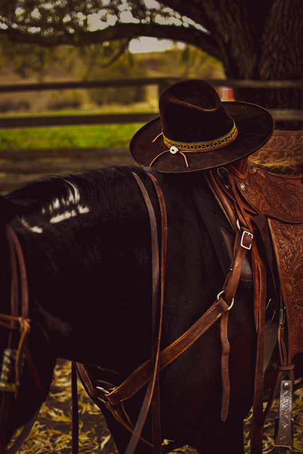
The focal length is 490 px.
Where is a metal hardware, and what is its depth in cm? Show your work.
Location: (285, 416)
Endpoints: (283, 445), (286, 379)
Span in pixels = sqrt((286 - 283)^2 + (445 - 379)^2) = 66 px
Real span: about 17.3 cm
Depth = focal length * real span / span in pixels = 490 * 17.3 / 66 = 128.4 cm
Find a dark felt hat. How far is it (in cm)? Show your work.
Location: (200, 130)
Endpoints: (131, 141), (273, 120)
Span in pixels = sqrt((273 - 131)^2 + (141 - 120)^2) = 144 px
Real span: about 35.4 cm
Depth = focal length * real span / span in pixels = 490 * 35.4 / 144 = 120.5 cm
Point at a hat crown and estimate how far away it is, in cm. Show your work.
Location: (193, 112)
Endpoints: (159, 100), (232, 127)
Span in pixels = sqrt((232 - 159)^2 + (127 - 100)^2) = 78 px
Real span: about 18.9 cm
Depth = focal length * real span / span in pixels = 490 * 18.9 / 78 = 118.7 cm
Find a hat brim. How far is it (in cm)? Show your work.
Location: (232, 152)
Endpoints: (133, 158), (273, 126)
Span in pixels = sqrt((273 - 133)^2 + (158 - 126)^2) = 144 px
Real span: about 36.5 cm
Depth = focal length * real span / span in pixels = 490 * 36.5 / 144 = 124.2 cm
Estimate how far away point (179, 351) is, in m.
1.11
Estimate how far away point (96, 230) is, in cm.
106.0
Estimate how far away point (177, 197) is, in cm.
118.1
